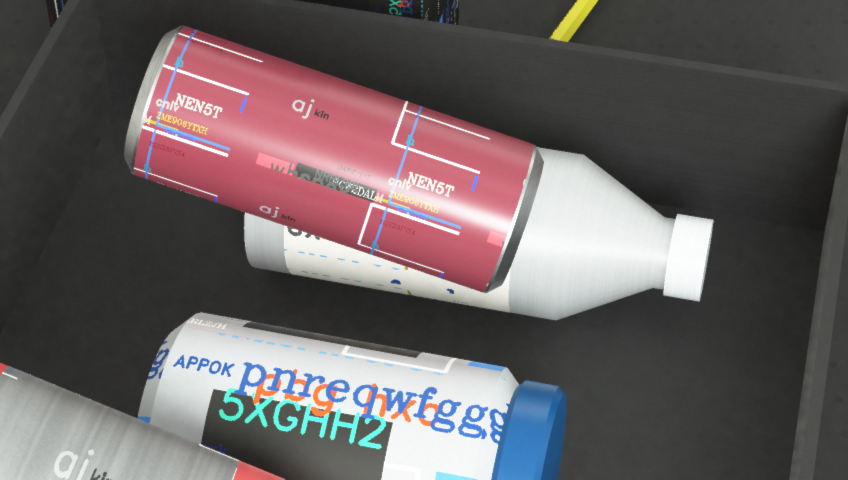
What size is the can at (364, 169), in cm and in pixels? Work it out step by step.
Actual size ≈ 13.3 cm
Endpoints: (138, 93), (525, 224)
Size in the image = sqrt((525 - 138)^2 + (224 - 93)^2) = 409 px
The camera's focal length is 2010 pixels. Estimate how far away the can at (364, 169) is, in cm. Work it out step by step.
Depth = focal length * actual size / size in the image = 2010 * 13.3 / 409 = 65.4 cm
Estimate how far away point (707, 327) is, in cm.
74.6
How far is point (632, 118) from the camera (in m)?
0.763
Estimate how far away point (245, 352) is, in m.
0.640
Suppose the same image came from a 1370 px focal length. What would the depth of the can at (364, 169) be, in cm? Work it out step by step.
Depth = focal length * actual size / size in the image = 1370 * 13.3 / 409 = 44.6 cm
